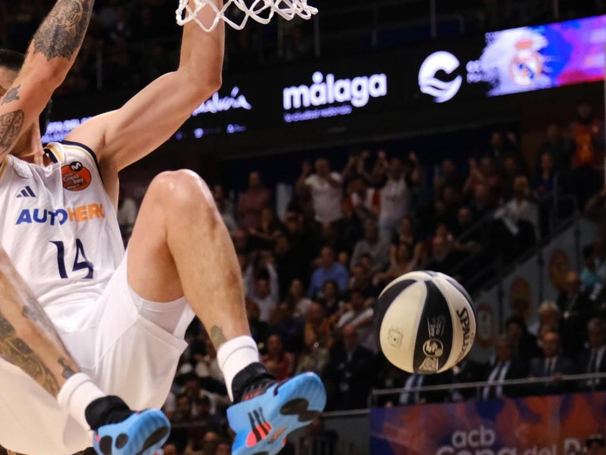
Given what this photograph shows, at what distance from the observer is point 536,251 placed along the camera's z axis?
50.0ft

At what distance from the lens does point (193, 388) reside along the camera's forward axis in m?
14.3

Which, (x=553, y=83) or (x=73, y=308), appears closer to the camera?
(x=73, y=308)

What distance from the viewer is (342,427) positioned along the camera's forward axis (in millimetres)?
14201

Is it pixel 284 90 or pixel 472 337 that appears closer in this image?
pixel 472 337

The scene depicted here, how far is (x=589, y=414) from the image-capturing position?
12669 mm

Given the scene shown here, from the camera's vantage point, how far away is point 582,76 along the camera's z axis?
52.9ft

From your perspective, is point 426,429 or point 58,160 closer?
point 58,160

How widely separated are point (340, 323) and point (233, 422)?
975 cm

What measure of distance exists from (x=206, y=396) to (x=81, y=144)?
863 centimetres

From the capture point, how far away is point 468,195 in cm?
1631

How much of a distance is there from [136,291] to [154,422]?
2.38ft

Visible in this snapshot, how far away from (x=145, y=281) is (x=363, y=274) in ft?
32.4

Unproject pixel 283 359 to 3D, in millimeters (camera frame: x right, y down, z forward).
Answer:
(-175, 1154, 14103)

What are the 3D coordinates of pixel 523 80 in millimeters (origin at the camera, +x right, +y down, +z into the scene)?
(2237, -1490, 16452)

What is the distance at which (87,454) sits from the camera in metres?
14.4

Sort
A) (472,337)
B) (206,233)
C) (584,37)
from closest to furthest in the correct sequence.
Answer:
(206,233), (472,337), (584,37)

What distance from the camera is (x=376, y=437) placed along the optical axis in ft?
45.3

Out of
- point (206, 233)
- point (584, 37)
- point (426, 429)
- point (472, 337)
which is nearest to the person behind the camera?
point (206, 233)

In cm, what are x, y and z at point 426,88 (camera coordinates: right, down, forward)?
(130, -146, 1698)

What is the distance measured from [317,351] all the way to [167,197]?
937 cm

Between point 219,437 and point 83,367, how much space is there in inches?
332

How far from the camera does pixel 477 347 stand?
14.3 metres
